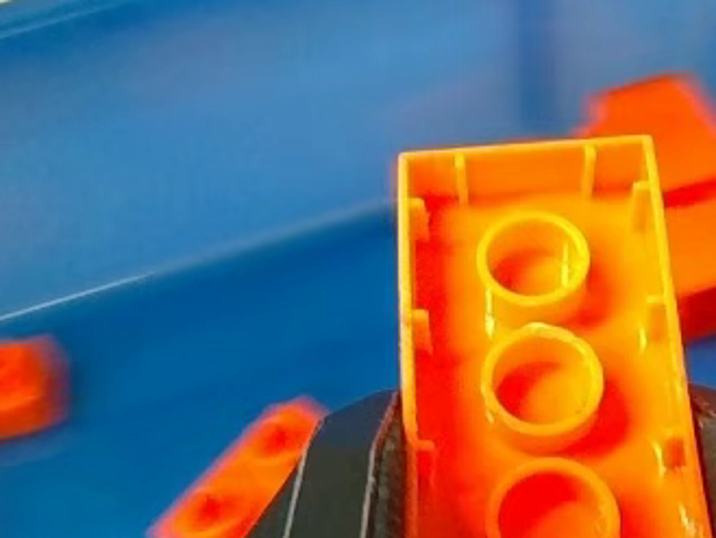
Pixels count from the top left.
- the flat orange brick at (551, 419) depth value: 0.090 m.
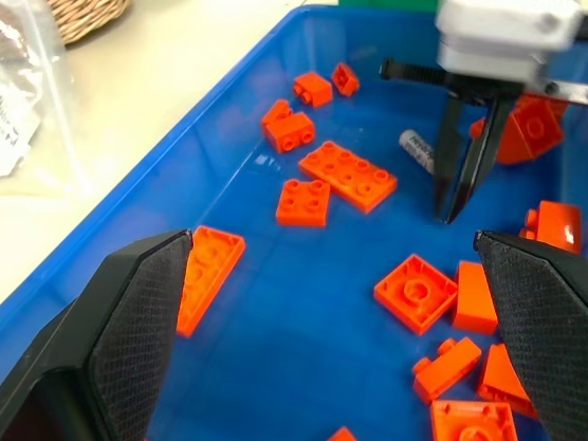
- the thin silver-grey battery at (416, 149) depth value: 0.268 m.
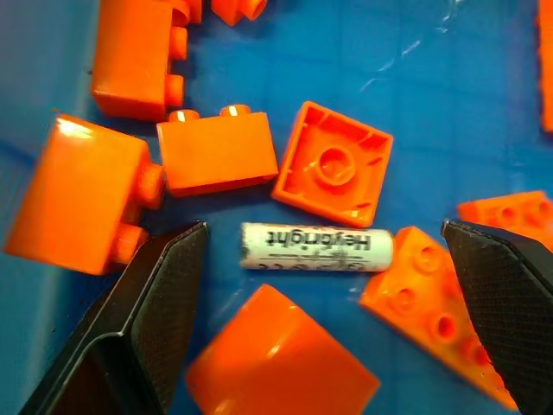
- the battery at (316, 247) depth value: 0.099 m.
